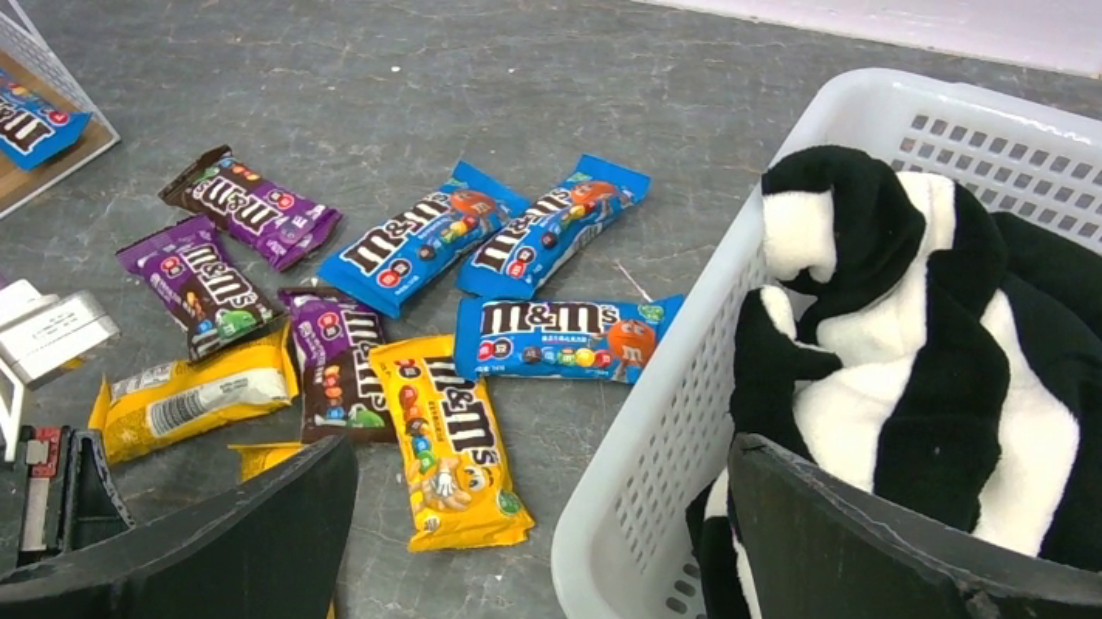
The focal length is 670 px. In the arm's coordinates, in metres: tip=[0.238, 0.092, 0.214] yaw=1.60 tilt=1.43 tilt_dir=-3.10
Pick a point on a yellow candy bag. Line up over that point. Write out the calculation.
Yellow candy bag: pixel (466, 506)
Where the gripper would land: (557, 570)
Gap right in the picture: about -0.047 m
Gap up in the picture: about 0.051 m
Picture right, in the arm's axes = (cos(yaw), sin(yaw)) = (cos(1.60), sin(1.60)) = (-0.029, 1.000)
Picture up, in the arm's axes = (-sin(yaw), cos(yaw)) = (-1.000, -0.029)
Move = gap right * picture right + gap up * picture up = -0.047 * (-0.029, 1.000) + 0.051 * (-1.000, -0.029) = (-0.050, -0.048) m
Target = tip + move = (0.238, 0.092) + (-0.050, -0.048) = (0.188, 0.044) m
Length of the move = sqrt((-0.050)^2 + (-0.048)^2) = 0.069 m
Lined up before moving (within 0.02 m)? 0.069 >= 0.02, so no
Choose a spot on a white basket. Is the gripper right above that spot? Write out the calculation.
White basket: pixel (1099, 181)
Where the gripper would land: (557, 570)
Gap right in the picture: about 0.289 m
Gap up in the picture: about 0.209 m
Picture right, in the arm's axes = (cos(yaw), sin(yaw)) = (cos(1.60), sin(1.60)) = (-0.029, 1.000)
Picture up, in the arm's axes = (-sin(yaw), cos(yaw)) = (-1.000, -0.029)
Move = gap right * picture right + gap up * picture up = 0.289 * (-0.029, 1.000) + 0.209 * (-1.000, -0.029) = (-0.217, 0.283) m
Target = tip + move = (0.238, 0.092) + (-0.217, 0.283) = (0.021, 0.375) m
Length of the move = sqrt((-0.217)^2 + 0.283^2) = 0.357 m
Lined up (within 0.02 m)? 0.357 >= 0.02, so no
